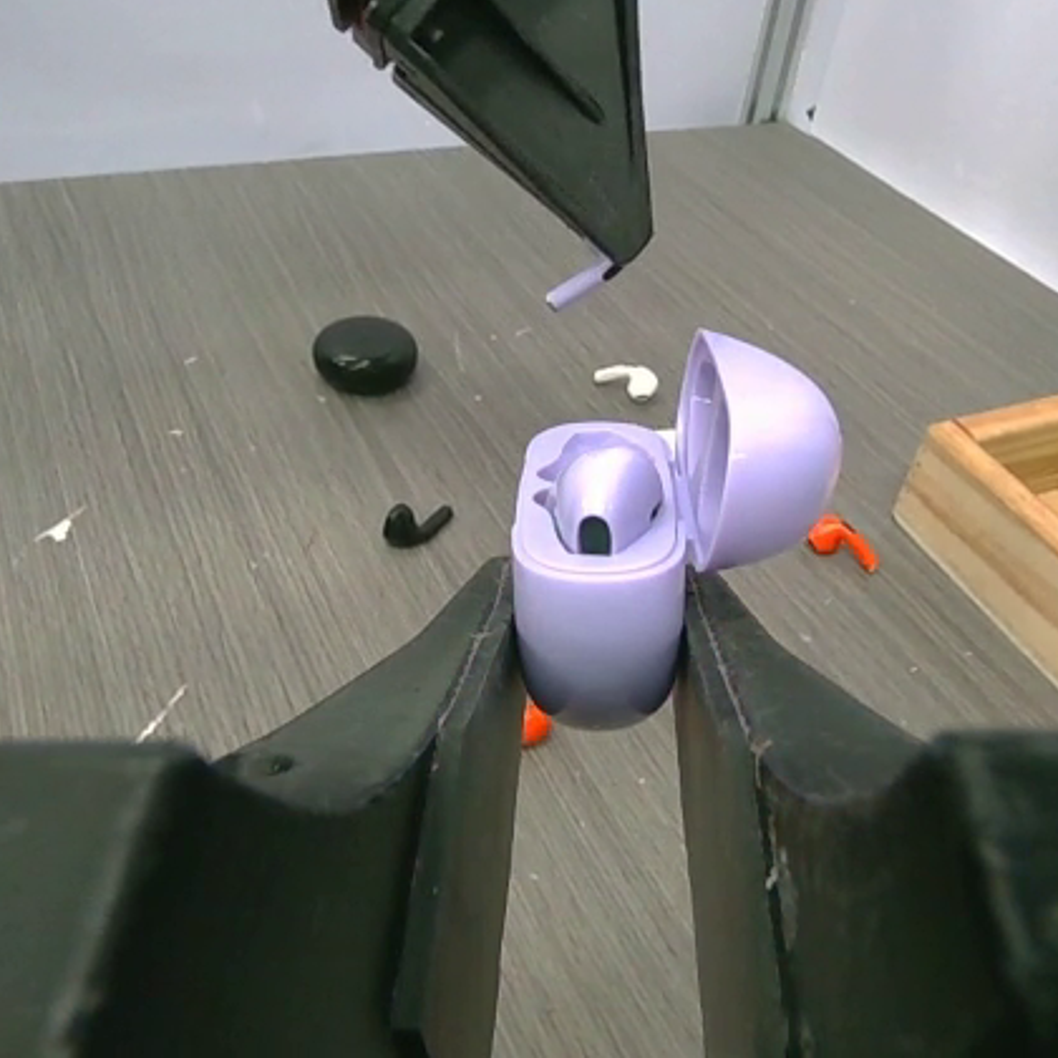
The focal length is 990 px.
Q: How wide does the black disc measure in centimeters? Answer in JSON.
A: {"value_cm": 4.7}
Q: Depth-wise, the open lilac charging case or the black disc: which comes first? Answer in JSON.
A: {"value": "open lilac charging case"}
